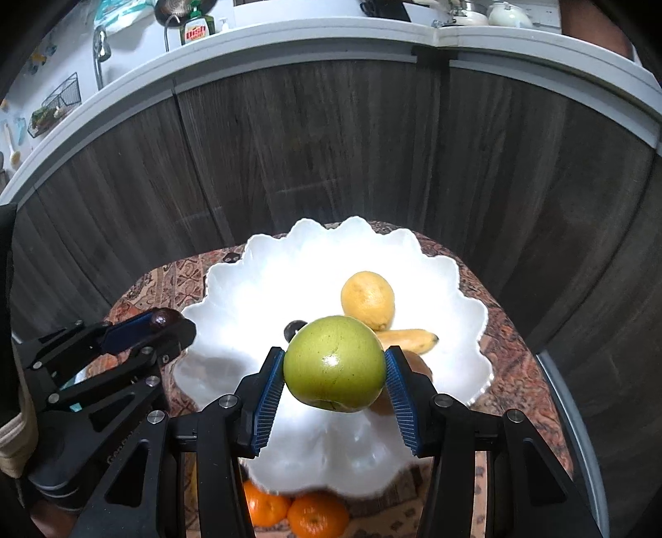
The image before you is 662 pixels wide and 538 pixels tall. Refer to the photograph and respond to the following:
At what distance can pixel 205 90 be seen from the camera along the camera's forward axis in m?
0.264

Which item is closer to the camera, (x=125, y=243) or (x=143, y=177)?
(x=143, y=177)

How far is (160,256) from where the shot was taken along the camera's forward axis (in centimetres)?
45.1

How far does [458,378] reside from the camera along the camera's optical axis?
189 millimetres

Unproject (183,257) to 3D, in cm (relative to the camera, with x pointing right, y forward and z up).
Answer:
(-32.2, 47.1, 5.8)

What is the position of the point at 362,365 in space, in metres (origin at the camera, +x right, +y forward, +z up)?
(0.011, 0.097, -0.032)

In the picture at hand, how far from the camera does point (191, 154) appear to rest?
335 millimetres

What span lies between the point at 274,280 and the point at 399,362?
22.3 centimetres

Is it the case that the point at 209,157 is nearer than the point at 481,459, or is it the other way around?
the point at 481,459

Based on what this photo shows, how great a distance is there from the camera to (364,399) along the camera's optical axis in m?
0.098

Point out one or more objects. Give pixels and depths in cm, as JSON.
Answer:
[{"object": "green apple", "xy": [334, 362], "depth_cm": 9.7}]

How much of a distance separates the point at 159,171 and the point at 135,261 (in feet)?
0.738

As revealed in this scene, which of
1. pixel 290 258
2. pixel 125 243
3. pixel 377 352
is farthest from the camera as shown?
pixel 125 243

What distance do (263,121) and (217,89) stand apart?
9.7 centimetres

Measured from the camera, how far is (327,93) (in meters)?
0.322

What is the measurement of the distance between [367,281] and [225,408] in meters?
0.190

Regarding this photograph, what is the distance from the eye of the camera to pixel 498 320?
247mm

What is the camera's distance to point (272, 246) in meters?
0.296
